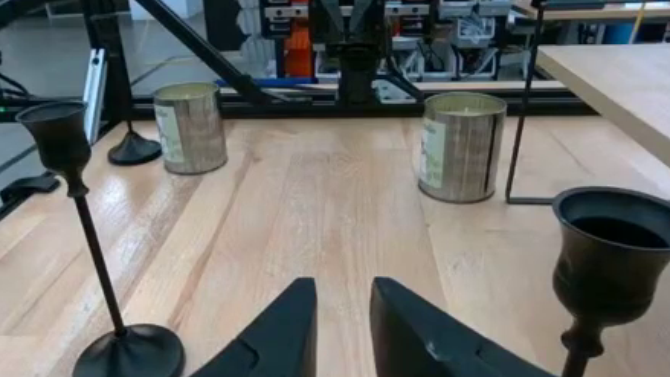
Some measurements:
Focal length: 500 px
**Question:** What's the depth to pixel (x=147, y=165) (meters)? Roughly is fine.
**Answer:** 0.59 meters

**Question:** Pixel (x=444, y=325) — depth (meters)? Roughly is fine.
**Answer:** 0.08 meters

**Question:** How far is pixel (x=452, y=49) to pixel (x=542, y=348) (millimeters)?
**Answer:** 2218 millimeters

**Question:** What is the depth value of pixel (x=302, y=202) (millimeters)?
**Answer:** 503 millimeters

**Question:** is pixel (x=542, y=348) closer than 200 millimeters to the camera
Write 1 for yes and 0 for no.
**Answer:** 0

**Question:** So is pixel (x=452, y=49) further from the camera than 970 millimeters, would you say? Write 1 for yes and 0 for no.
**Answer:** 1

